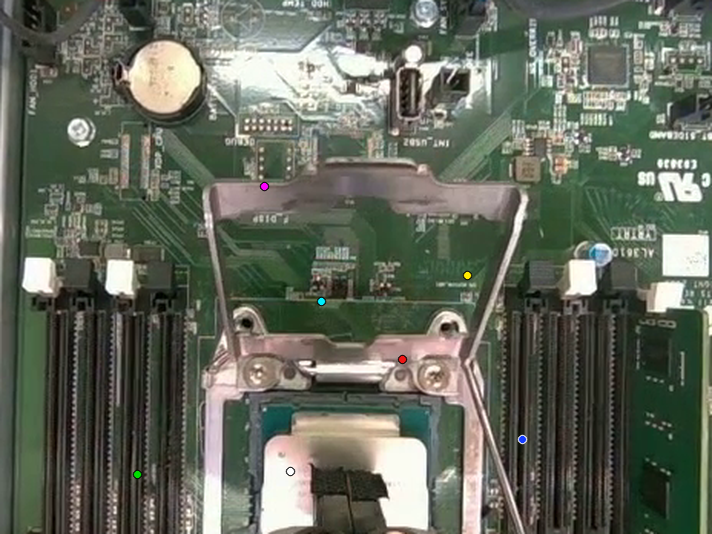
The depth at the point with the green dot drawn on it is 0.162 meters.
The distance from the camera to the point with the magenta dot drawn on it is 0.112 meters.
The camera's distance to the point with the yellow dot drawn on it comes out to 0.172 meters.
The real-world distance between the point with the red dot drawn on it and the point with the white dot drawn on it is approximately 0.042 meters.
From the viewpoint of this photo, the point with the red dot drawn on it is 0.165 meters away.
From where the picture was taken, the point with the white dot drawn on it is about 0.159 meters away.
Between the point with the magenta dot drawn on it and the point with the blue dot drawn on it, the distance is 0.106 meters.
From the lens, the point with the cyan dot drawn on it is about 0.168 meters away.
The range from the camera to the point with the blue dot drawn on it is 0.170 meters.
